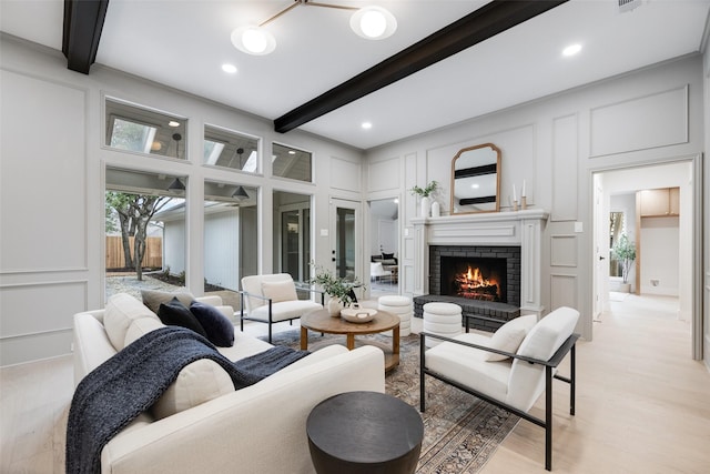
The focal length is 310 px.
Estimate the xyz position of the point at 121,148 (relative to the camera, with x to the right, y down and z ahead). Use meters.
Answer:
(-2.72, -1.03, 3.58)

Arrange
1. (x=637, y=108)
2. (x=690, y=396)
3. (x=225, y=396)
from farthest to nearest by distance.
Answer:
(x=637, y=108) > (x=690, y=396) > (x=225, y=396)

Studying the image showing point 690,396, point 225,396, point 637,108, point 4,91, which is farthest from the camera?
point 637,108

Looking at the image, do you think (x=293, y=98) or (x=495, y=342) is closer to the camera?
(x=495, y=342)

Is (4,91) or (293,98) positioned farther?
(293,98)

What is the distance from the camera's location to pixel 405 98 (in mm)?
4145

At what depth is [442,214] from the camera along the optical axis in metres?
5.19

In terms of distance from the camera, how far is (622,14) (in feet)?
8.55

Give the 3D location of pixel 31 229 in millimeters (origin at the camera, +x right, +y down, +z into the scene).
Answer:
(-3183, -76, 3023)

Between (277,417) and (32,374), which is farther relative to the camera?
(32,374)

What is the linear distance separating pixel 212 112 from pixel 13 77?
73.6 inches

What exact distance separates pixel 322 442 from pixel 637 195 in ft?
28.3

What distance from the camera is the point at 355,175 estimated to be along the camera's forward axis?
20.8 feet

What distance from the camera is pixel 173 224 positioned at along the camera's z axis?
4059 millimetres

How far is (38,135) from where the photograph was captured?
3.07 meters

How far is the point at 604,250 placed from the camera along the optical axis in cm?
515

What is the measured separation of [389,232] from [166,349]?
9979 millimetres

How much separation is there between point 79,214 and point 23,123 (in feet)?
3.14

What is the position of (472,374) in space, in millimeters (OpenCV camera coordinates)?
(757, 890, 1986)

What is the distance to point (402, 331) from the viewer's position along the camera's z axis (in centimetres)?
375

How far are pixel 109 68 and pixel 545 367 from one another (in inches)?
195

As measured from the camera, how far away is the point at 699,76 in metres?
3.14

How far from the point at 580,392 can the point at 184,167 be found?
4890 mm
